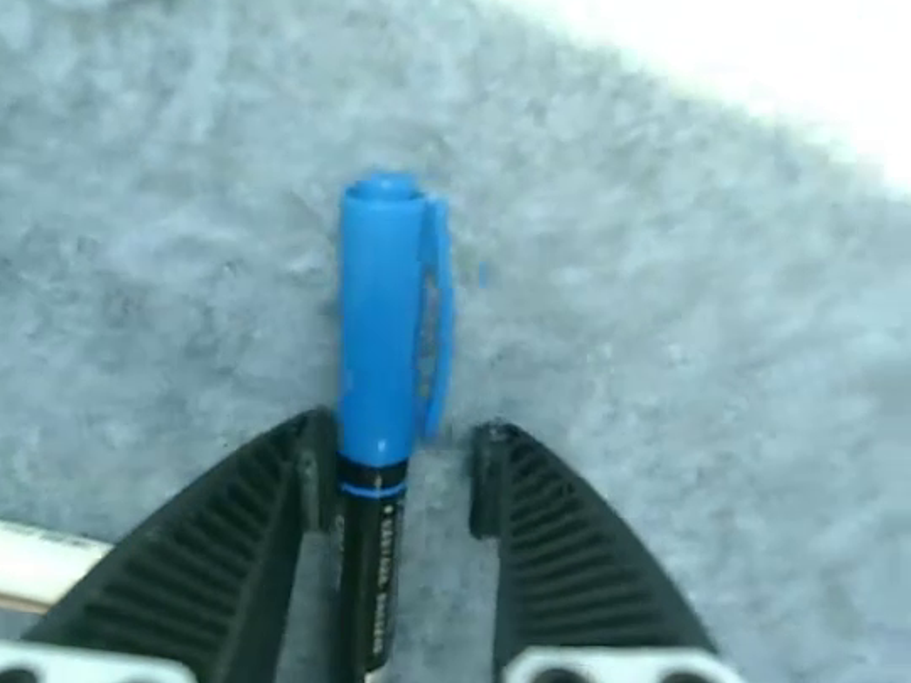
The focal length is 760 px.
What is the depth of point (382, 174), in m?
0.106
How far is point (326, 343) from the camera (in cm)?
11.5
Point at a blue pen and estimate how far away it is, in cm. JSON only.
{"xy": [395, 238], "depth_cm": 10.4}
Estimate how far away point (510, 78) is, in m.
0.101
